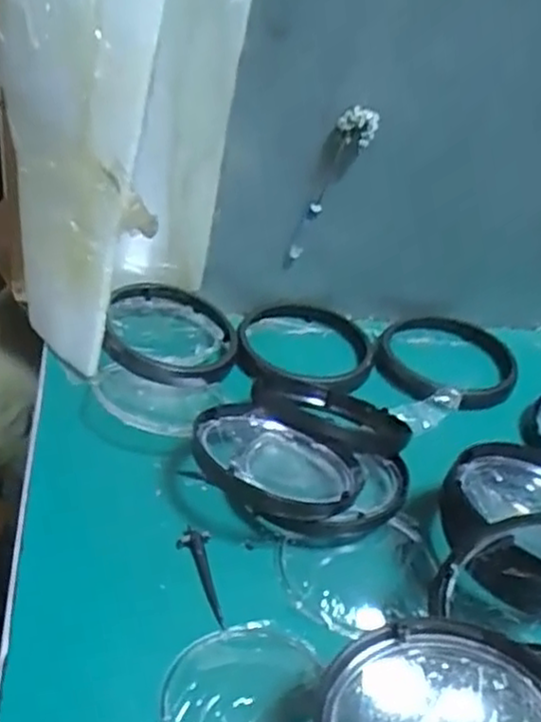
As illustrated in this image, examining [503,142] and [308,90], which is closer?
[308,90]

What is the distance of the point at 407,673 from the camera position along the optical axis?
40.0cm

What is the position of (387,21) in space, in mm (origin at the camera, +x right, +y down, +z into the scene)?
(84, -254, 667)

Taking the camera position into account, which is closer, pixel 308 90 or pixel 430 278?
pixel 308 90

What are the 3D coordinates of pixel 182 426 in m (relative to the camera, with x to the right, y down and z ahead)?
(-0.073, 0.055, 0.594)

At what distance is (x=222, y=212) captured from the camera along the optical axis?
0.751 meters

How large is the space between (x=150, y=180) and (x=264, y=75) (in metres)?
0.126

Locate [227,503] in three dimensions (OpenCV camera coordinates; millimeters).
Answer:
(-35, 116, 580)

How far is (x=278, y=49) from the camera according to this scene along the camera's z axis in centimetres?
66.4

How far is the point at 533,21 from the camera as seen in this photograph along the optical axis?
0.708 meters

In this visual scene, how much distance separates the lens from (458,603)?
0.489 m

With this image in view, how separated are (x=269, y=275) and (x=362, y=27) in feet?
0.758

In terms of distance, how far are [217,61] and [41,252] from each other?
0.222m

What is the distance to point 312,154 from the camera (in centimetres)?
72.3

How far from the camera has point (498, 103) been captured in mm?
744

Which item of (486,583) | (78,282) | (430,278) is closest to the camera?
(486,583)

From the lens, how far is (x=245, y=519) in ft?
1.867

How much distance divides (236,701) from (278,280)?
485 mm

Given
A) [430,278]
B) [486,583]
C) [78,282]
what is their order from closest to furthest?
[486,583], [78,282], [430,278]

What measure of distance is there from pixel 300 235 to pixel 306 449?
247mm

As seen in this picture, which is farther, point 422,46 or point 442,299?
point 442,299

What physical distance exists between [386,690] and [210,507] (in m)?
0.230

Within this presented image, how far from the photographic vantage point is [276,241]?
30.56 inches
